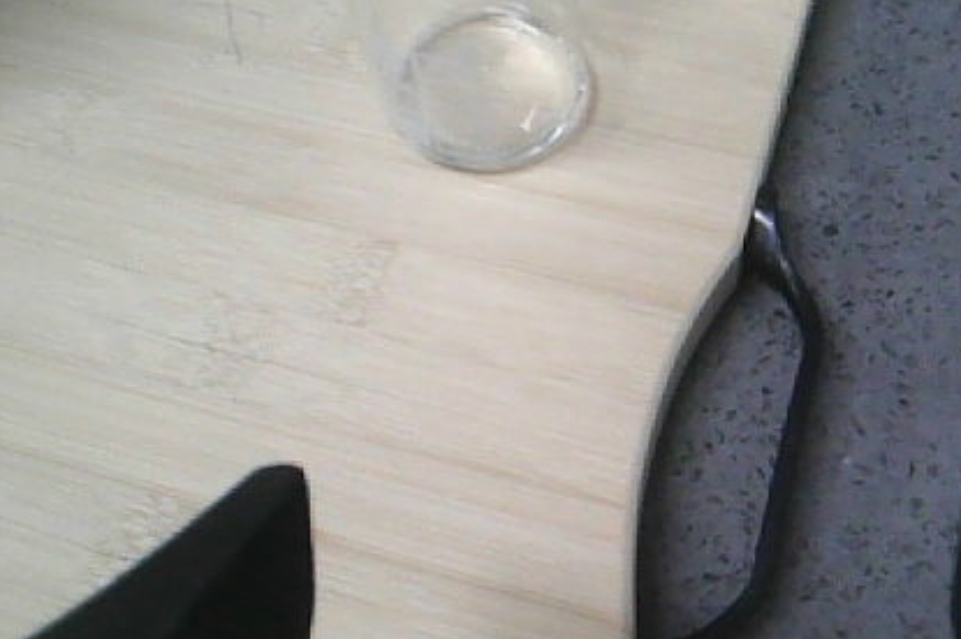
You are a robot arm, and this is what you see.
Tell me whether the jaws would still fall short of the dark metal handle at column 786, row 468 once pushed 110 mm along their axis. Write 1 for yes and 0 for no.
0
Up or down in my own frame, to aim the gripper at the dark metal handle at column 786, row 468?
down
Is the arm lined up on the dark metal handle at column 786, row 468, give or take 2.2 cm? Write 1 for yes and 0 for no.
0
